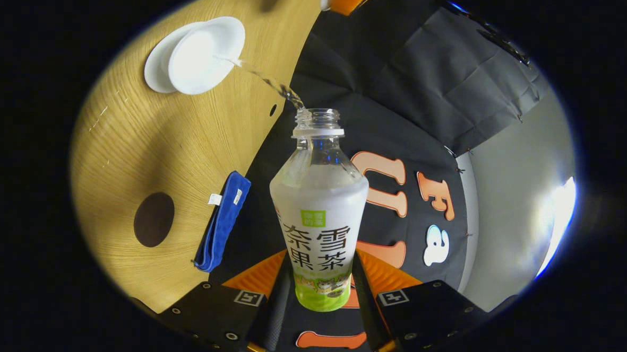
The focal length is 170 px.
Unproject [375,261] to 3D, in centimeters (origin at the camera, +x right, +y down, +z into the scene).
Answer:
(4.5, 7.2, 10.6)

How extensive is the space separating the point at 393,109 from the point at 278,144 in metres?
0.70

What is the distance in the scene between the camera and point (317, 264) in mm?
95

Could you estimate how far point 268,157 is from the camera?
56.9 centimetres

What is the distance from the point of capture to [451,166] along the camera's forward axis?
95.1cm

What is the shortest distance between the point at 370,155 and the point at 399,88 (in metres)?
0.46

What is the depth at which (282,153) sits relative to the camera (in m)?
0.59

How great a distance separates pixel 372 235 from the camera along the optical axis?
0.55 meters

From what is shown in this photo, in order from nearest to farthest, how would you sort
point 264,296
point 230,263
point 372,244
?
point 264,296 → point 230,263 → point 372,244

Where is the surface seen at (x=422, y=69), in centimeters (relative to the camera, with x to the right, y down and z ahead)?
(53.2, -60.7, 54.5)

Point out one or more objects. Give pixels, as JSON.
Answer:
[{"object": "coaster", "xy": [154, 219]}, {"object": "uncapped water bottle", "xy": [318, 213]}, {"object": "teacup", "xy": [205, 54]}]

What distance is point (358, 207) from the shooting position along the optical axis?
0.09 metres

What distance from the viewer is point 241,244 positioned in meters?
0.46

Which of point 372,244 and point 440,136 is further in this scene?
point 440,136

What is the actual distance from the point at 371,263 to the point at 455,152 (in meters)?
1.47

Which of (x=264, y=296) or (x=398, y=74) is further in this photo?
(x=398, y=74)

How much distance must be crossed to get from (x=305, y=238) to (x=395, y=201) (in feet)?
2.19

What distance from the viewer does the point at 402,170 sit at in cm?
74.2
